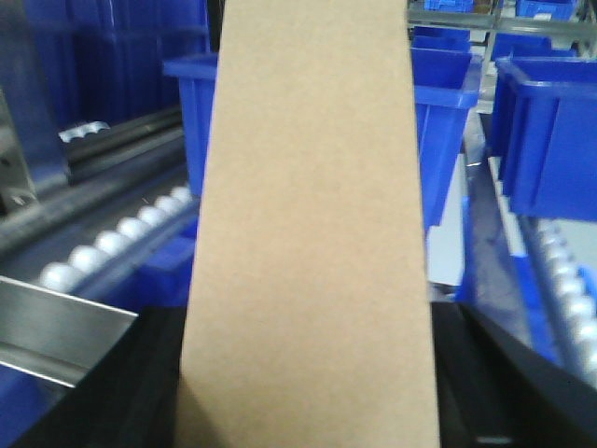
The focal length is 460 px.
A straight line from pixel (389, 193) to the cardboard box near (312, 206) would be 16 mm long.
Taking depth into account, pixel (120, 376) and pixel (28, 273) are 439 mm apart.
Between pixel (28, 273) and pixel (389, 193), the object deeper in the scene is pixel (28, 273).
In this image, the depth of the cardboard box near (312, 206) is roughly 95 mm.
From where the picture was taken, pixel (309, 99) is about 102 mm away.
